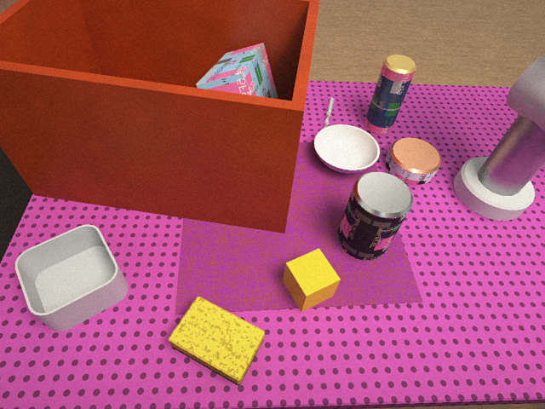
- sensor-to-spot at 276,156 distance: 42 cm.
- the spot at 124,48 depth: 62 cm.
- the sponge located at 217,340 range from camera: 41 cm.
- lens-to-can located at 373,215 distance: 44 cm.
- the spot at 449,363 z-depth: 44 cm.
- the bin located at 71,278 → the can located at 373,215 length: 39 cm.
